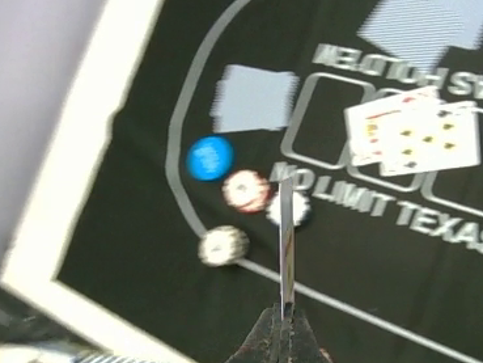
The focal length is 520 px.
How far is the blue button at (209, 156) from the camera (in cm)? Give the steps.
Physical size ≈ 5.0 cm
Endpoints: (209, 136), (209, 180)
Size in the image = 180 - 136 = 44 px
Distance from the camera = focal length * physical size / size in the image = 520 * 5.0 / 44 = 59.1 cm
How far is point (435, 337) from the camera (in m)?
0.464
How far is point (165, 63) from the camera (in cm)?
63.1
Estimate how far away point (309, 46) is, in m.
0.555
